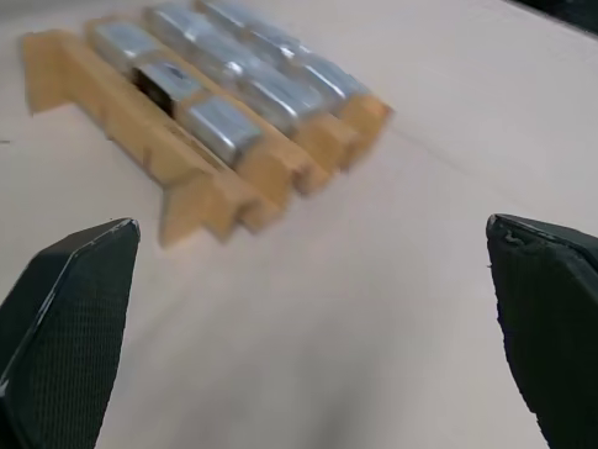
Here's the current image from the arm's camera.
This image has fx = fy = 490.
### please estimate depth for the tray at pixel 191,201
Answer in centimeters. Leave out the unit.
25.1

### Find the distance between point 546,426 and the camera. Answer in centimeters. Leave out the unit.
8.1

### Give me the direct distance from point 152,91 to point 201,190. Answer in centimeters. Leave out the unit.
7.6

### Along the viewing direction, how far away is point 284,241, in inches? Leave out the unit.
11.2

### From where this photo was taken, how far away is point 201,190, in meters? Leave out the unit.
0.251

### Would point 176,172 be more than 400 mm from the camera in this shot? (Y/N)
N

